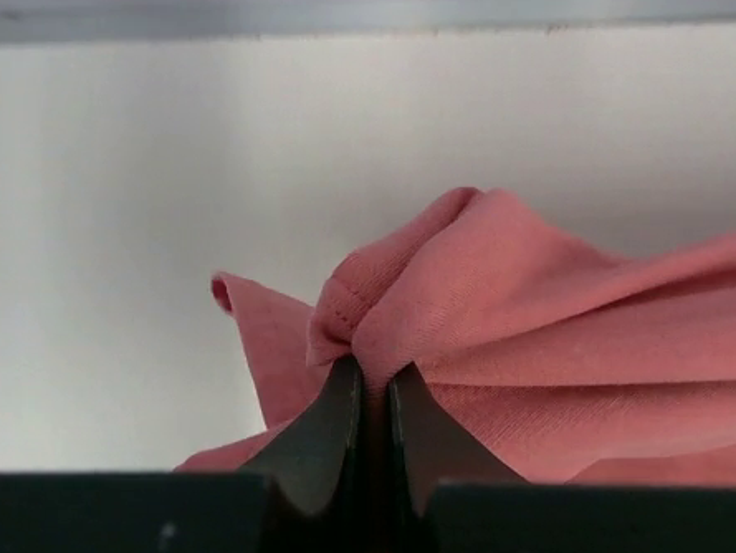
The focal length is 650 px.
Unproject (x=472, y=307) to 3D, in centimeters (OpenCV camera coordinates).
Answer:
(2.2, 0.7, 13.9)

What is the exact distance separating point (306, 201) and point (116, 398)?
0.160 m

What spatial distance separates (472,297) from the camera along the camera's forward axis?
0.138 metres

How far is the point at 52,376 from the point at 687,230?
39.6cm

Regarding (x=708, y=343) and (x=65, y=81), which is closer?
(x=708, y=343)

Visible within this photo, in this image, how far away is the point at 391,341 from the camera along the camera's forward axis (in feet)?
0.438

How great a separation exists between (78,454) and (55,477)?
387 mm

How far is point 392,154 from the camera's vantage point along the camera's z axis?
1.306ft

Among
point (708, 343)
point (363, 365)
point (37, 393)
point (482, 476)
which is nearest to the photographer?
point (482, 476)

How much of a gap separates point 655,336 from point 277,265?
26.6 centimetres

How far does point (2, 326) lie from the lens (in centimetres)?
38.2

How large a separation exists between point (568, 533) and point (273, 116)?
0.387 m

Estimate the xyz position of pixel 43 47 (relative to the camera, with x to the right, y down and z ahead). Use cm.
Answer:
(-19.5, -13.8, 39.5)

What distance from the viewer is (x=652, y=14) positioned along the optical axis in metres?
0.417

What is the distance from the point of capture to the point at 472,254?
0.137m

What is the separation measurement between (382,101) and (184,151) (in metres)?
0.124

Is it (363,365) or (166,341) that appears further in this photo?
(166,341)

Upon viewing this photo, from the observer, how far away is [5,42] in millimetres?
404

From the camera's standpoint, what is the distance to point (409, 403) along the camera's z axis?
4.22 inches

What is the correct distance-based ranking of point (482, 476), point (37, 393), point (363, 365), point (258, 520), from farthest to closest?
1. point (37, 393)
2. point (363, 365)
3. point (482, 476)
4. point (258, 520)

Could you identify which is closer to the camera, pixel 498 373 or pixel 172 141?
pixel 498 373

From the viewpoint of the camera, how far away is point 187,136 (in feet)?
1.292

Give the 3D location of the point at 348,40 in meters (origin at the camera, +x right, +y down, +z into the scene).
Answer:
(-0.012, -0.146, 0.403)
